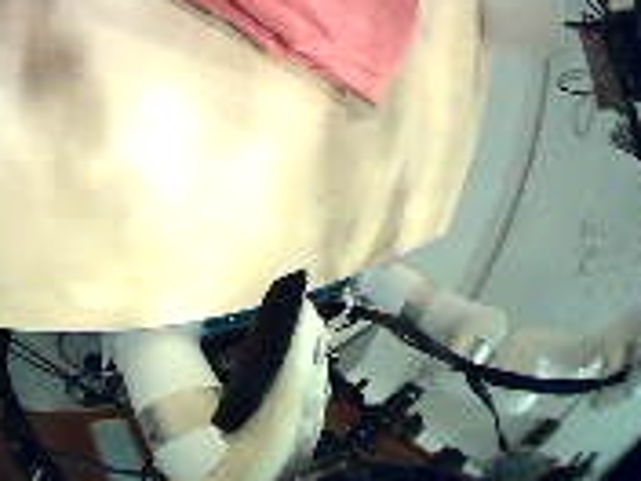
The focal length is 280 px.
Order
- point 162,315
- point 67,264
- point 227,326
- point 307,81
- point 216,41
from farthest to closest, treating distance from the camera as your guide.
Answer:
point 227,326, point 162,315, point 307,81, point 67,264, point 216,41

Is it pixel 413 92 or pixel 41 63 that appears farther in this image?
pixel 413 92

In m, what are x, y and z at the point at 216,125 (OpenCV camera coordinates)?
(-0.083, -0.087, 0.197)

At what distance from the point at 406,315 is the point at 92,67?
0.61m

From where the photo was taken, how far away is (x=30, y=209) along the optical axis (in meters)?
0.13

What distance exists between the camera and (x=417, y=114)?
0.42 meters

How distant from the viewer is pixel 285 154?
26.6 cm

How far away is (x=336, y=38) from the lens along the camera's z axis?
0.599ft

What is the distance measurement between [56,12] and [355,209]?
0.40 metres

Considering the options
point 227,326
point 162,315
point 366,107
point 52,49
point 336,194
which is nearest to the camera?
point 52,49

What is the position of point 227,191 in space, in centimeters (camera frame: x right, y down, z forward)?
(-8.3, -4.1, 24.2)

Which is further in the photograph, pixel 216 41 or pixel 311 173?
pixel 311 173

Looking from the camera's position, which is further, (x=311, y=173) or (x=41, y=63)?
(x=311, y=173)

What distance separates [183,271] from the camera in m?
0.26

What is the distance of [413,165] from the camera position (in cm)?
48.9

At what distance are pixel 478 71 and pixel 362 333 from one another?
4.114 feet

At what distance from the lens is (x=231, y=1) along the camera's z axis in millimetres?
123

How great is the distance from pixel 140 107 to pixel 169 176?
61 millimetres

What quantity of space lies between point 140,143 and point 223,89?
0.258ft

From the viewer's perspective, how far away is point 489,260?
4.053ft

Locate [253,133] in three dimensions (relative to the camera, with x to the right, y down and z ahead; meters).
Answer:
(-0.058, -0.091, 0.225)

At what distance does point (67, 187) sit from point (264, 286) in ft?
0.82

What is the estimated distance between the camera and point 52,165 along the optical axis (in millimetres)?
129
